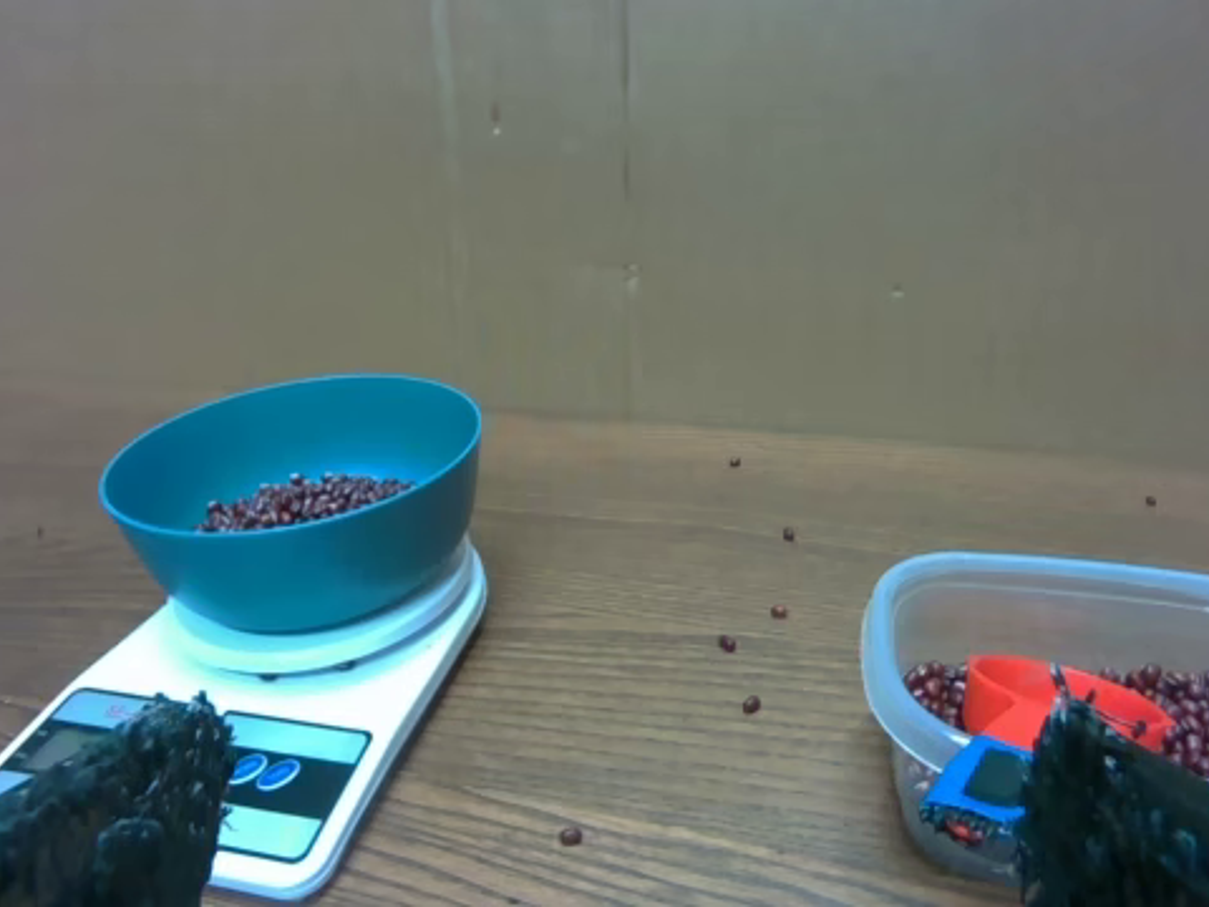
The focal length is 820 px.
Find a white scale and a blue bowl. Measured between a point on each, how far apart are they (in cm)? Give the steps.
White scale: at (321, 696), depth ≈ 33.9 cm
Blue bowl: at (298, 578), depth ≈ 32.1 cm
Difference in the image plane ≈ 5.2 cm
Depth difference = 33.9 - 32.1 = 1.8 cm
Total distance = √(difference in the image plane² + depth difference²) = √(5.2² + 1.8²) = 5.5 cm
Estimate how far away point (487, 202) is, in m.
0.61
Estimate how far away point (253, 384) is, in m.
0.74
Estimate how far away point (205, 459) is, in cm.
41.7
